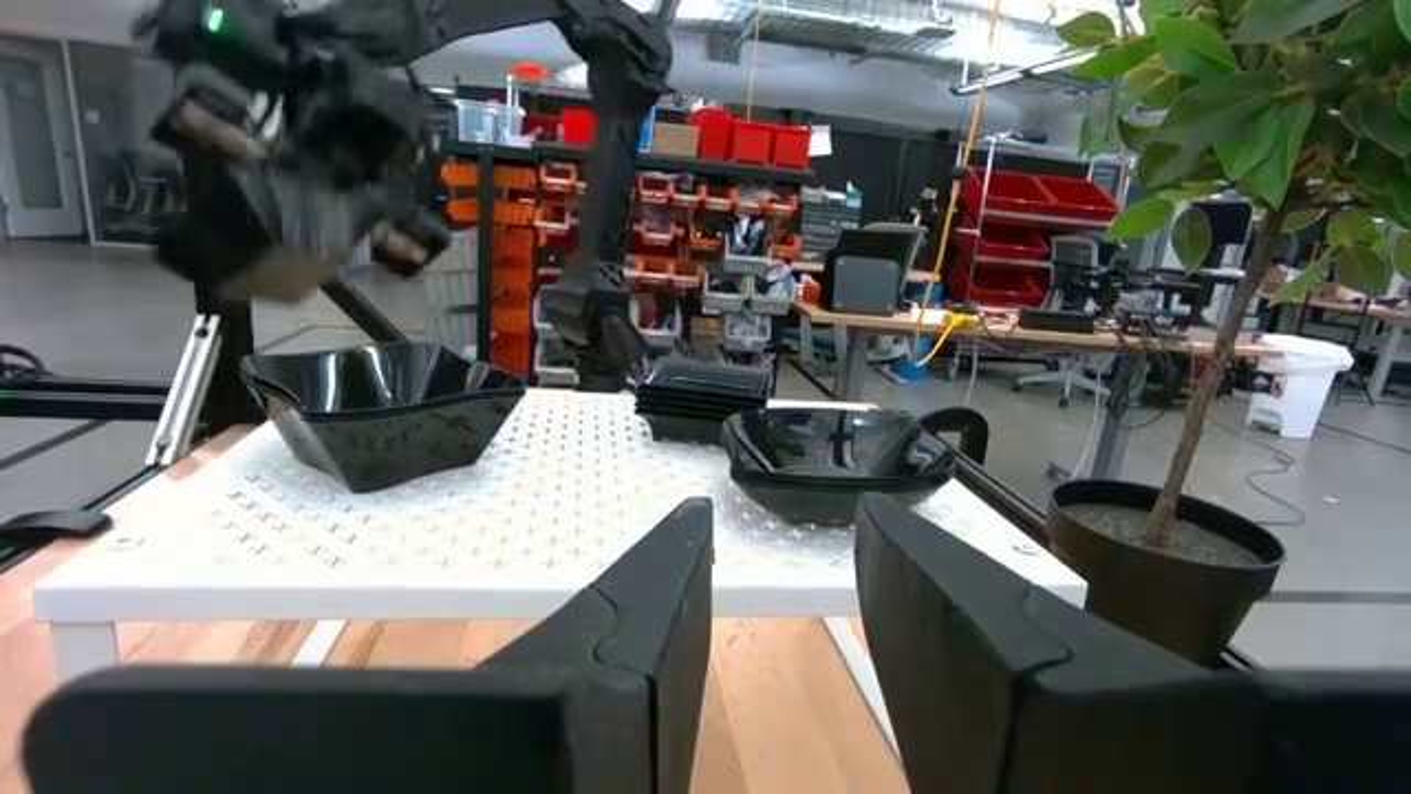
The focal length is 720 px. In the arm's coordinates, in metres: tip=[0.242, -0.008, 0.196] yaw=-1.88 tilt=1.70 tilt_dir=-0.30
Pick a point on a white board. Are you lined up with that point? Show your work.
White board: at (554, 519)
Going straight down, the gripper lands: below the image
Offset right in the image ≈ -0.060 m
Offset up in the image ≈ 0.136 m
Image right, in the arm's axes = (cos(yaw), sin(yaw)) = (cos(-1.88), sin(-1.88)) = (-0.304, -0.953)
Image up, in the arm's axes = (-sin(yaw), cos(yaw)) = (0.953, -0.304)
Move = offset right × image right + offset up × image up = -0.060 × (-0.304, -0.953) + 0.136 × (0.953, -0.304) = (0.148, 0.016) m
New position = tip + move = (0.242, -0.008) + (0.148, 0.016) = (0.390, 0.008) m
Distance to move = √(0.148² + 0.016²) = 0.149 m
Lined up (within 0.02 m)? 0.149 ≥ 0.02, so no
